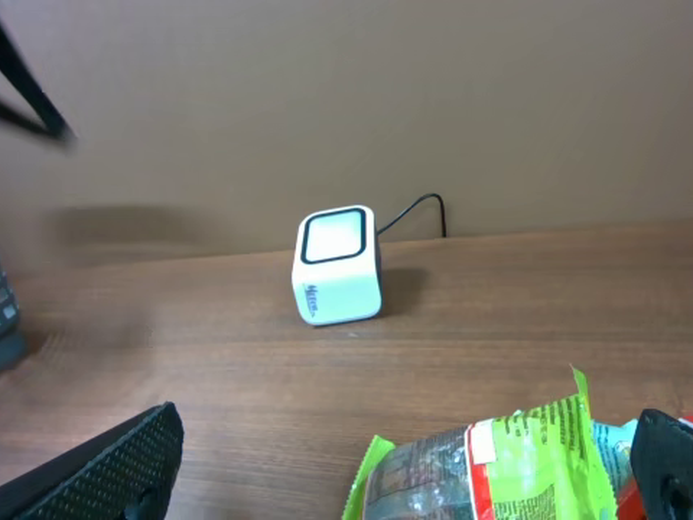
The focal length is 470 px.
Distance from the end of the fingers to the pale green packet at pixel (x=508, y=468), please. 158 mm.
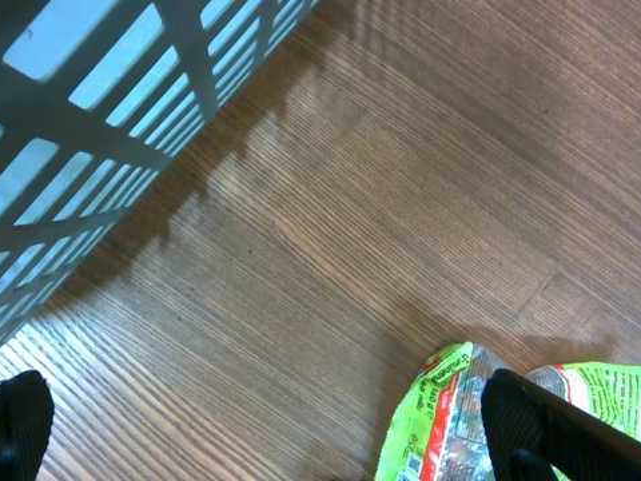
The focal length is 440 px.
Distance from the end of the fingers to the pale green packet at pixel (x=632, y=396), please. 289 mm.
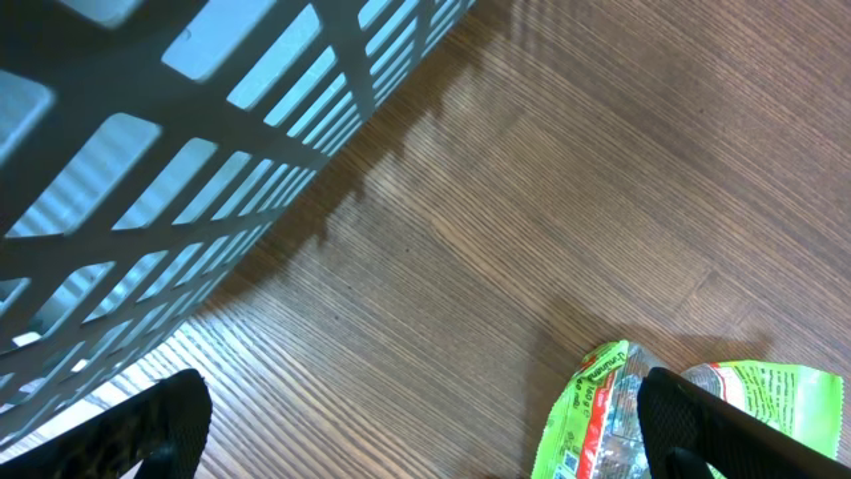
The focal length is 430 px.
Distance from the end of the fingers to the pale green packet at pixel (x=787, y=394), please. 290 mm.
